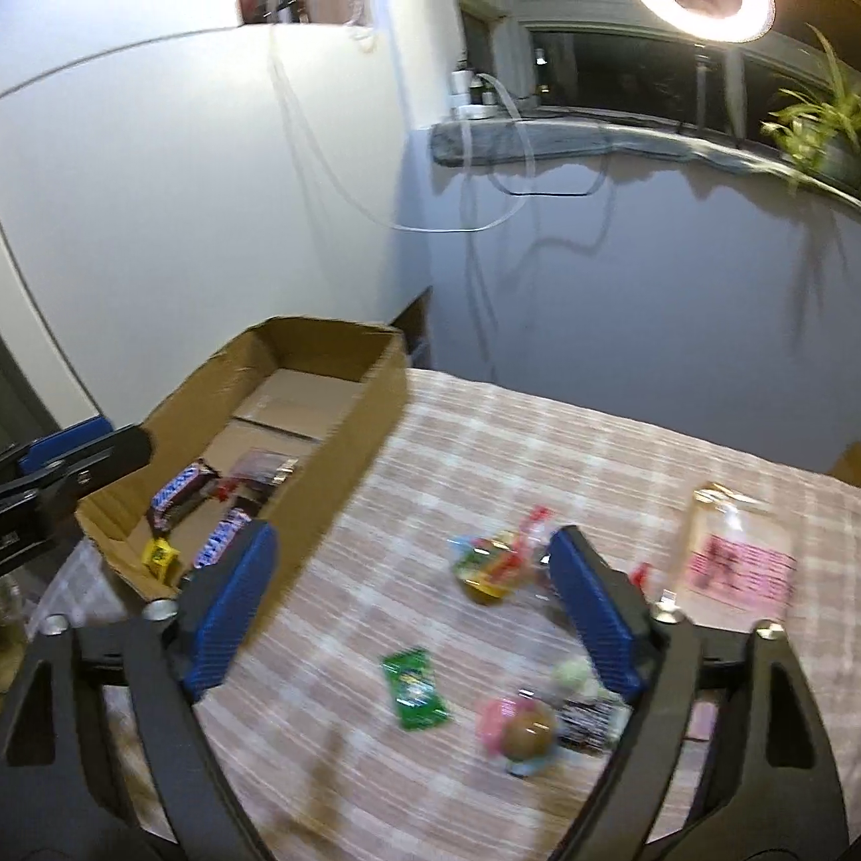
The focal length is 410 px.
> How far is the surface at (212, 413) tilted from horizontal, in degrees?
77
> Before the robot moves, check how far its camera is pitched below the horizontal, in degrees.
45
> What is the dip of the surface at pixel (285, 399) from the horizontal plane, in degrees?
3
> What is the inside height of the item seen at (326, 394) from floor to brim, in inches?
2.3
